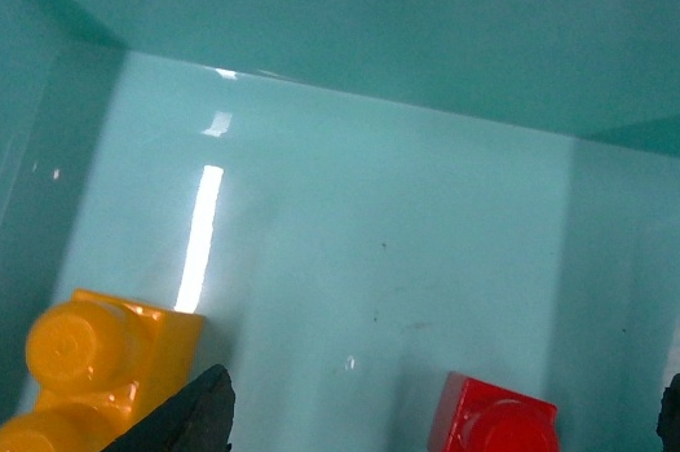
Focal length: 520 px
(1) Estimate how far from the lens the red block at (497, 437) is.
Solution: The red block at (497, 437) sits 14.3 cm from the camera.
(2) Which side of the fingers is the red block at (497, 437) on, and how far over?
Solution: In the left-right direction, the red block at (497, 437) is displaced from the claw by 1.9 cm to the right.
(3) wrist view, how much up or down to line the jaws with the red block at (497, 437)?
Solution: The vertical component of the red block at (497, 437)'s offset from the gripper axis, in the wrist image, is 4.1 cm down.
